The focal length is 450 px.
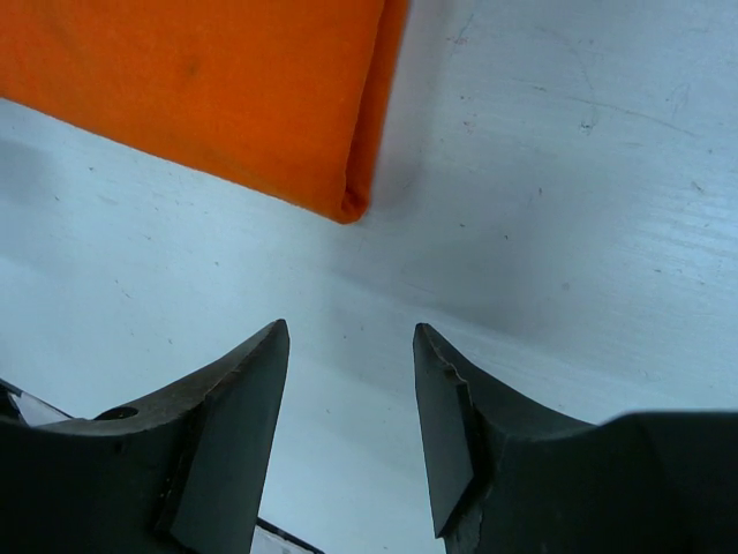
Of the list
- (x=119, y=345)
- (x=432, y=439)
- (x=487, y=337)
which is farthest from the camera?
(x=119, y=345)

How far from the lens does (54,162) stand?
0.209 meters

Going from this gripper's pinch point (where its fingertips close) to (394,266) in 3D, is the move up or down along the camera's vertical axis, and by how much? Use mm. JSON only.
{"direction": "up", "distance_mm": 23}

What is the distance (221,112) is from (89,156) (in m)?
0.098

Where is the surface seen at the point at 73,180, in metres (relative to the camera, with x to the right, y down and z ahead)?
(-0.139, -0.048, 0.210)

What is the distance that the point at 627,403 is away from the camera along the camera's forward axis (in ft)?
0.494

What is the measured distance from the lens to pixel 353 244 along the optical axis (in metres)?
0.164

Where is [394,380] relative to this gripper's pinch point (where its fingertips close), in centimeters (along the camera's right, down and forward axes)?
(1.7, 2.4, 4.0)

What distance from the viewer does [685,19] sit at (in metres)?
0.099

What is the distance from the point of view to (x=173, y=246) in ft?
0.669

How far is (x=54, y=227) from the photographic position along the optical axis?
0.235 m

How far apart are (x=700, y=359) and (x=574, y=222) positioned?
5.7cm

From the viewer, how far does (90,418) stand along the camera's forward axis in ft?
1.104

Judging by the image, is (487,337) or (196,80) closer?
(196,80)

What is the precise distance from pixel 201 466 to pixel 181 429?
1.0 cm

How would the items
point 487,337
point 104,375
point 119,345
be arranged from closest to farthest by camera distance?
point 487,337, point 119,345, point 104,375

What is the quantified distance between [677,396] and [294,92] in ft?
0.493

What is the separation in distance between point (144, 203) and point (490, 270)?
15.1 centimetres

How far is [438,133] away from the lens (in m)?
0.132

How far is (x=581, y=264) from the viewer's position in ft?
0.441

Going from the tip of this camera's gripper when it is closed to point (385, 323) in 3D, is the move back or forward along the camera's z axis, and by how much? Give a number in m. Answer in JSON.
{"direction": "forward", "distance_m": 0.027}

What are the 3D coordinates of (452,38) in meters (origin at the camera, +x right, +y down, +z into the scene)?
(0.022, -0.065, 0.119)

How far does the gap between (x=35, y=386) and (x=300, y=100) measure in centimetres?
35.3

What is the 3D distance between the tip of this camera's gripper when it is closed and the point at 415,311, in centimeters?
3.0

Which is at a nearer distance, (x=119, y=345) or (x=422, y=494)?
(x=422, y=494)

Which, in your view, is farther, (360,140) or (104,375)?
(104,375)

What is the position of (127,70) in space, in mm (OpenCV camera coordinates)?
(-79, -70, 146)
